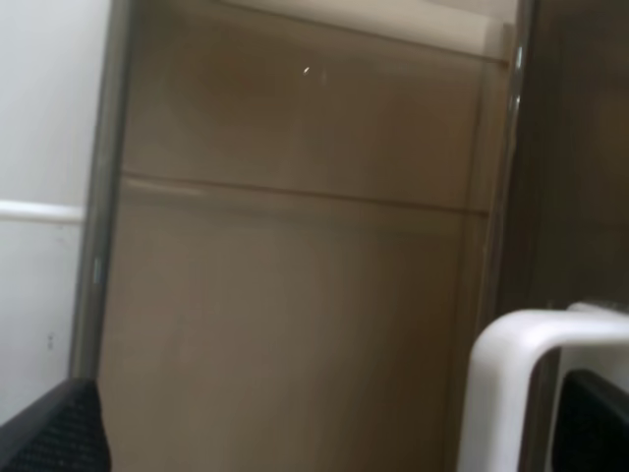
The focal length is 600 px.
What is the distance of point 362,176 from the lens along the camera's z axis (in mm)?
253

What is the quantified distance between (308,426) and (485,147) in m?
0.15

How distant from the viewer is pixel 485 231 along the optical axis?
275mm

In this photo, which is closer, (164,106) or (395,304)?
(164,106)

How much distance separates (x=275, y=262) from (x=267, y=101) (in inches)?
2.54

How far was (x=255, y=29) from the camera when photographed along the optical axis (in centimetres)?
23.0

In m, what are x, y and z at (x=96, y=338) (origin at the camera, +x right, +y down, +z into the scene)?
(-0.083, 0.038, 0.227)

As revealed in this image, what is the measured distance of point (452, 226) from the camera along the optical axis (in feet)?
0.89

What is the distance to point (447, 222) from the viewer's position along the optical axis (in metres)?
0.27

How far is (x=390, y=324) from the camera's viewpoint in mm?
266

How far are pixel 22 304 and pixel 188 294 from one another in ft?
0.19

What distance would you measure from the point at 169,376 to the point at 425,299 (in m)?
0.12

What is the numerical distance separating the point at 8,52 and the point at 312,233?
128 millimetres

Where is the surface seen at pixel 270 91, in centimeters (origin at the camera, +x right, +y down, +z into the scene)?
(-1.8, -5.7, 23.6)

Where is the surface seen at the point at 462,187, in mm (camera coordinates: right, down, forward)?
(65, -22, 269)

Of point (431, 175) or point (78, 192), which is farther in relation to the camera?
point (431, 175)

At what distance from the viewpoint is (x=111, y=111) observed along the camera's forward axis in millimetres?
217

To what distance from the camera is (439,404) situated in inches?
11.04

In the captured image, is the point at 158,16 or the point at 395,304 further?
the point at 395,304

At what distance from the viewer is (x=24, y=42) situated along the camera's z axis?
0.684 ft
